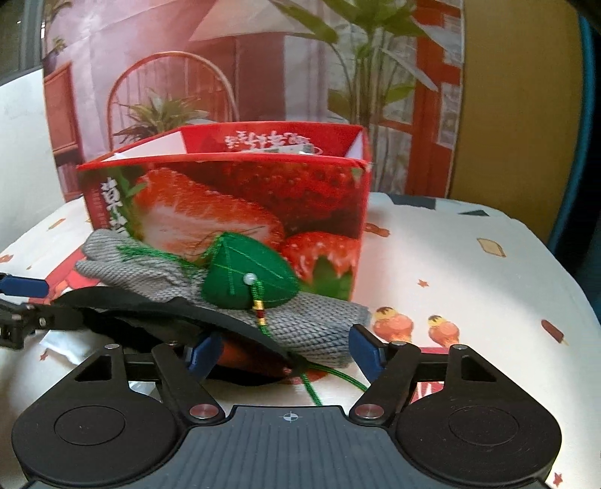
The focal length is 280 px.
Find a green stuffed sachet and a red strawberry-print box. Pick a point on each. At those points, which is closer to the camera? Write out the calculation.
Green stuffed sachet: at (234, 255), depth ≈ 20.1 cm
Red strawberry-print box: at (184, 186), depth ≈ 22.3 cm
Depths: 20.1 < 22.3
Answer: green stuffed sachet
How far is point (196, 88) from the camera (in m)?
0.564
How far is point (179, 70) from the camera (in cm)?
53.8
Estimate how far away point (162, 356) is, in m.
0.081
